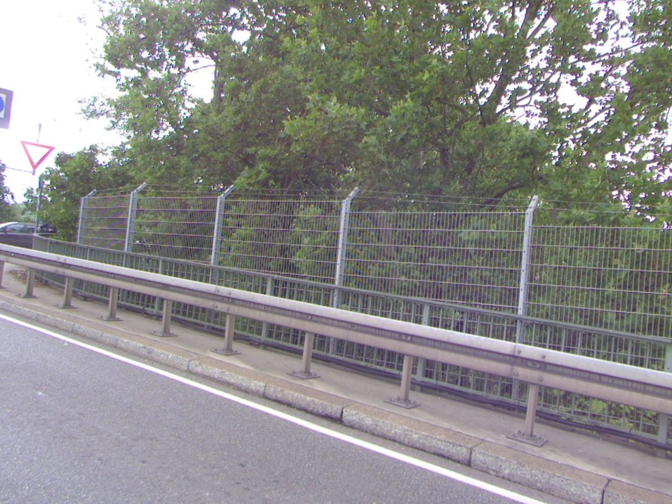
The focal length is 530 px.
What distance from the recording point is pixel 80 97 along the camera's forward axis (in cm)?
2084

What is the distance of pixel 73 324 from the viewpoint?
26.5ft

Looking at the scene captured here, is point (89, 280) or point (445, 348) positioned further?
point (89, 280)

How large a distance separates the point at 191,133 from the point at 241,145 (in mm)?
1998

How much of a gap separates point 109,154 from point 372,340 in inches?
665

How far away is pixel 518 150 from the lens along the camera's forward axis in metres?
6.80

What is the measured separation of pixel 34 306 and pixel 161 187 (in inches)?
193

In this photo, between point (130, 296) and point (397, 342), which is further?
point (130, 296)

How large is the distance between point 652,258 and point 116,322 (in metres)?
7.48

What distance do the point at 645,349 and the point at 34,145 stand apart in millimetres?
16061

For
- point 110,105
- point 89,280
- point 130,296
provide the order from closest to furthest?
1. point 89,280
2. point 130,296
3. point 110,105

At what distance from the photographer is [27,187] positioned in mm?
51487

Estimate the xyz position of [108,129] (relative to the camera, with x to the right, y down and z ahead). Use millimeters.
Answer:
(-8220, -4301, 20797)

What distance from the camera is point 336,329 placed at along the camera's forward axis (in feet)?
19.0

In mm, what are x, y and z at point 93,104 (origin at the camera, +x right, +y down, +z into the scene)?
(-8699, -5151, 20786)

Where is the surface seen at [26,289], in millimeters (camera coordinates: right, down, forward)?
(-6105, 740, 11492)

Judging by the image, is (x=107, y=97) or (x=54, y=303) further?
(x=107, y=97)

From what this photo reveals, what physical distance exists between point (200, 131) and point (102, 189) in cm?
475

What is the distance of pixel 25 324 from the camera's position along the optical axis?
8.42 m

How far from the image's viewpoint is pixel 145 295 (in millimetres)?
7966

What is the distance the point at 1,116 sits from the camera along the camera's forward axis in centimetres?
1525

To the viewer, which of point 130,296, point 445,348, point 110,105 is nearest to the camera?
point 445,348

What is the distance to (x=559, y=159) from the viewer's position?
25.4ft
